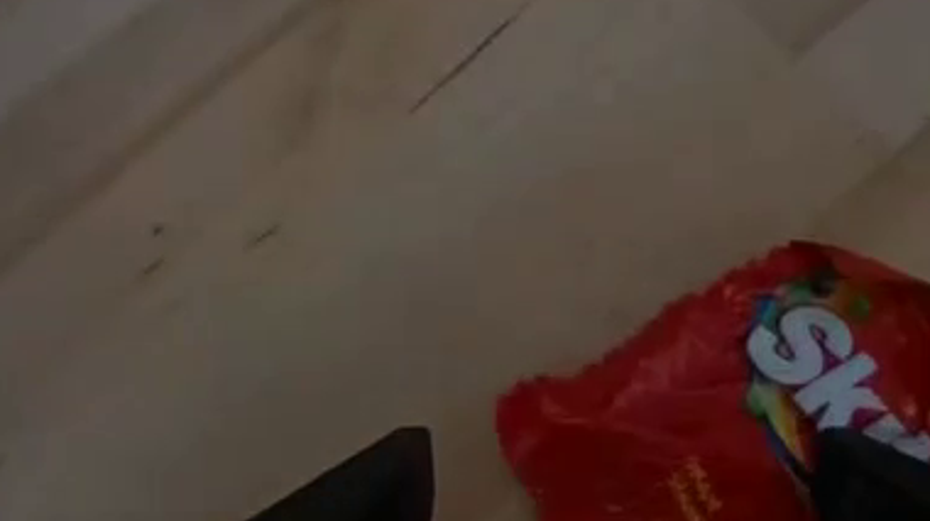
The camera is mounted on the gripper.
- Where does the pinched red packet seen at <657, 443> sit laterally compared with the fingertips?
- Right 0.4 cm
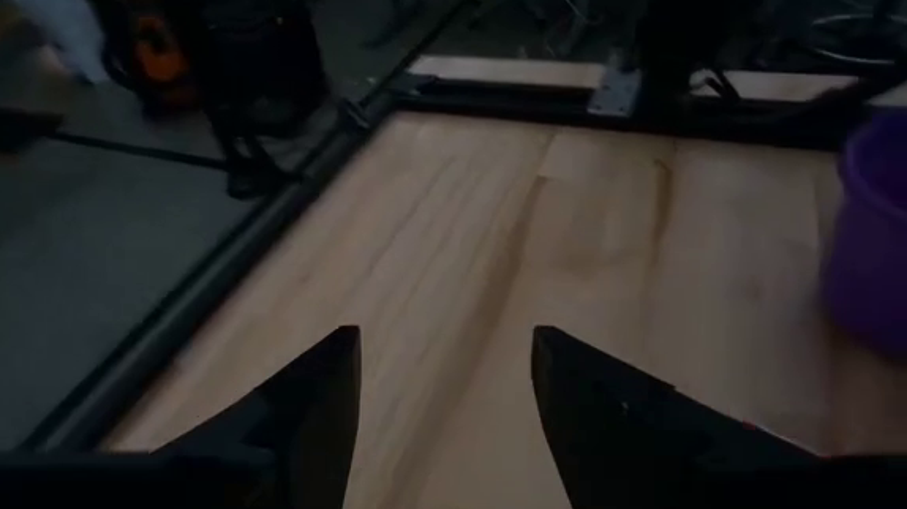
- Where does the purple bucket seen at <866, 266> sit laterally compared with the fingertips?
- Right 30.8 cm
